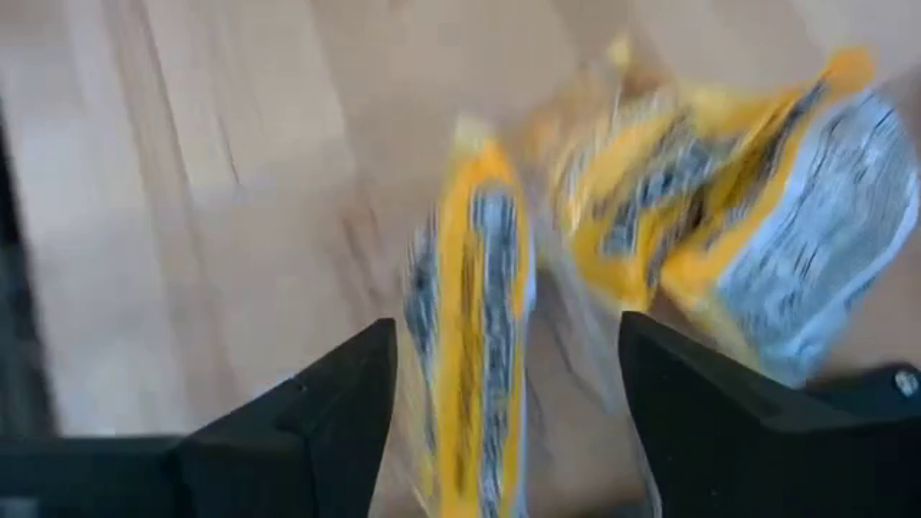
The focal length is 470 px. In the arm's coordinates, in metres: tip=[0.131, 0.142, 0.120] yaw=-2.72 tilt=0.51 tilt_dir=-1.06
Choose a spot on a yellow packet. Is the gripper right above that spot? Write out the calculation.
Yellow packet: pixel (472, 346)
Where the gripper would land: (498, 336)
Gap right in the picture ≈ -0.008 m
Gap up in the picture ≈ -0.004 m
Picture right, in the arm's axes = (cos(yaw), sin(yaw)) = (cos(-2.72), sin(-2.72)) = (-0.912, -0.409)
Picture up, in the arm's axes = (-sin(yaw), cos(yaw)) = (0.409, -0.912)
Move = gap right × picture right + gap up × picture up = -0.008 × (-0.912, -0.409) + (-0.004) × (0.409, -0.912) = (0.006, 0.007) m
New position = tip + move = (0.131, 0.142) + (0.006, 0.007) = (0.137, 0.149) m
Distance to move = √(0.006² + 0.007²) = 0.009 m
Lined up (within 0.02 m)? 0.009 < 0.02, so yes
